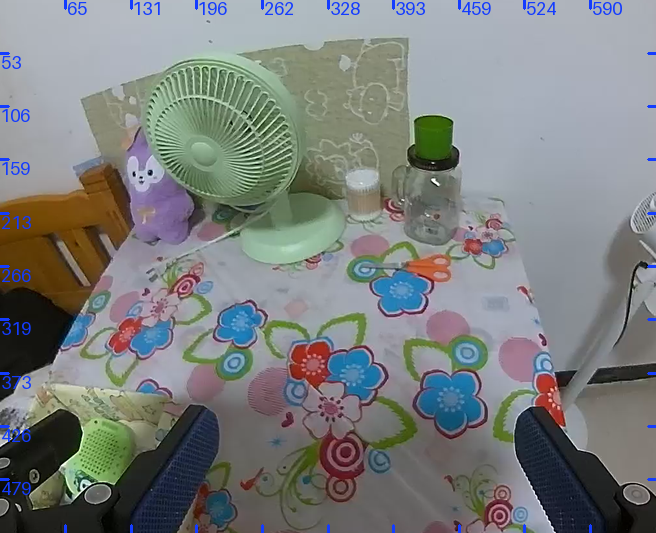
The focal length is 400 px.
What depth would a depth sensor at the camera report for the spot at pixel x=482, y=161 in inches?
24.8 inches
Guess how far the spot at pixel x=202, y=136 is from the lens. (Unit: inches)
16.6 inches
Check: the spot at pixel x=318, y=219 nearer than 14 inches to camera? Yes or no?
no
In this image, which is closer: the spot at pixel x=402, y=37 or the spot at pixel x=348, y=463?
the spot at pixel x=348, y=463
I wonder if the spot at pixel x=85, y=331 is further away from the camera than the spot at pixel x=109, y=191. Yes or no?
no
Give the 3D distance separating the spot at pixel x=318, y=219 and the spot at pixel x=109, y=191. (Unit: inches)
16.8 inches
